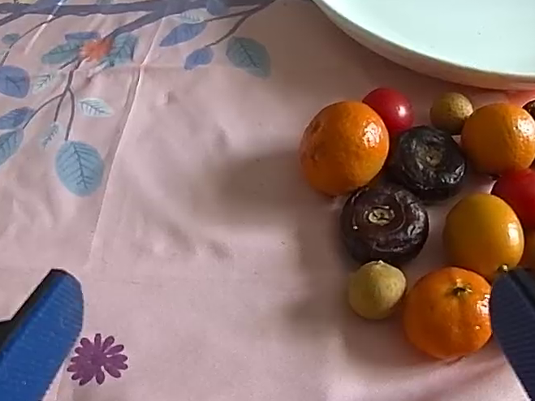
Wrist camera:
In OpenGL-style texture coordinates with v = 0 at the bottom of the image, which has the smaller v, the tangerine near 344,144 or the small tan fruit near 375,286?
the small tan fruit

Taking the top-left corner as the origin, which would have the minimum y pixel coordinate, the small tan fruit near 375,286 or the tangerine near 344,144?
the tangerine

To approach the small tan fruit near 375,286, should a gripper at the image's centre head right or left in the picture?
right

